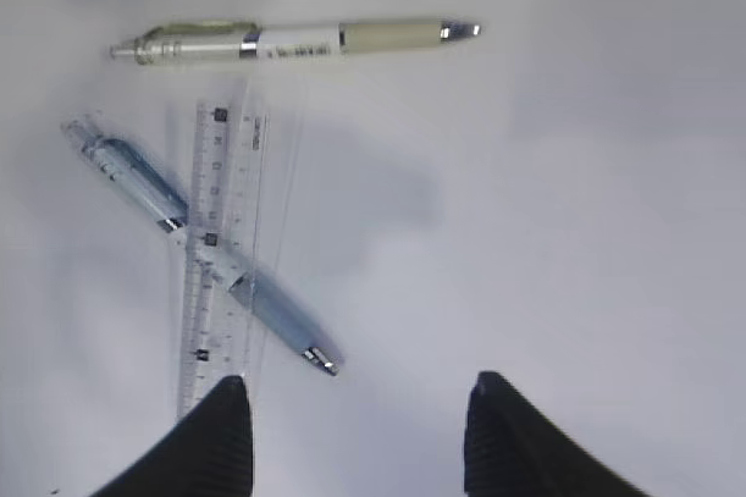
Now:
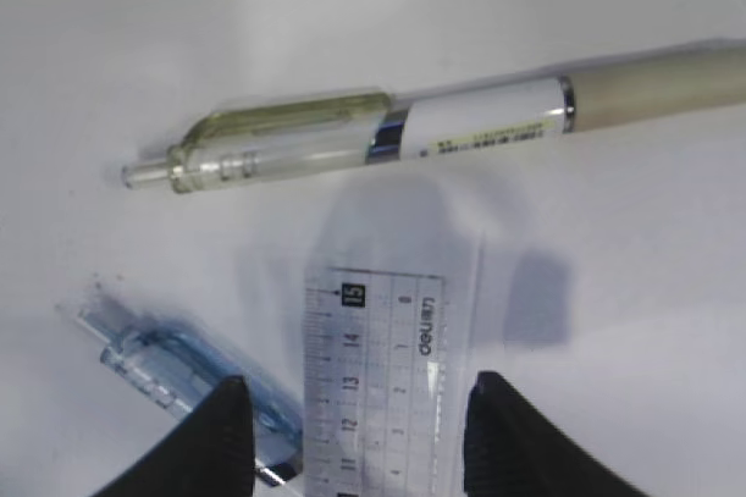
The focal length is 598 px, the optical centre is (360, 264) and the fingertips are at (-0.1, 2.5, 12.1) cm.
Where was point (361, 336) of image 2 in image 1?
[223, 138]
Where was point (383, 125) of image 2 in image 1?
[247, 32]
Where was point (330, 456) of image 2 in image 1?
[203, 210]
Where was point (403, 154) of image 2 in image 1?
[258, 54]
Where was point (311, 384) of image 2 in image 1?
[196, 166]
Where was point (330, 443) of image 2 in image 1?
[203, 202]
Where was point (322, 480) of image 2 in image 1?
[198, 225]
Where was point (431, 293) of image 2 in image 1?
[260, 116]
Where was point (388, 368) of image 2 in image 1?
[237, 156]
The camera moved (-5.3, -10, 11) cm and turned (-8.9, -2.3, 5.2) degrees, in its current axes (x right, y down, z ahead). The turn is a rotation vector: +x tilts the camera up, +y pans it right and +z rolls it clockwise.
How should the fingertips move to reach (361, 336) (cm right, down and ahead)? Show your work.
Match in image 1: (223, 138)
Lens distortion: small
Without the rotation = (223, 138) rotated by (8.9, 2.3, -5.2) degrees = (227, 51)
Disparity in y = 51 - 336 = -285 px
Pixels from centre = 51 - 264 = -213 px
Depth = (focal length × move down - pixels from centre × move ahead) / disparity = (598 × (-10) - (-213) × 11) / (-285) = (-5980 - (-2343)) / (-285) = -3637 / (-285) = 12.8 cm
Right of the camera = (x - centre x) × depth / focal length = (361 - 360) × 12.8 / 598 = 0.0 cm
Down from the camera = (y - centre y) × depth / focal length = (336 - 264) × 12.8 / 598 = 1.5 cm
Offset = (right, down, depth) - fingertips = (0.0, 1.5, 12.8) - (-0.1, 2.5, 12.1) = (0.1, -1.0, 0.7) cm
Is that point where the fingertips would close? maybe
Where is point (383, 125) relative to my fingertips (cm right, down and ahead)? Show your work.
Match in image 1: (247, 32)
Lens distortion: small
Without the rotation = (247, 32) rotated by (8.9, 2.3, -5.2) degrees = (238, -69)
Disparity in y = -69 - 125 = -194 px
Pixels from centre = -69 - 264 = -333 px
Depth = (focal length × move down - pixels from centre × move ahead) / disparity = (598 × (-10) - (-333) × 11) / (-194) = (-5980 - (-3663)) / (-194) = -2317 / (-194) = 11.9 cm
Right of the camera = (x - centre x) × depth / focal length = (383 - 360) × 11.9 / 598 = 0.5 cm
Down from the camera = (y - centre y) × depth / focal length = (125 - 264) × 11.9 / 598 = -2.8 cm
Offset = (right, down, depth) - fingertips = (0.5, -2.8, 11.9) - (-0.1, 2.5, 12.1) = (0.6, -5.3, -0.2) cm
Is that point where the fingertips would close? no
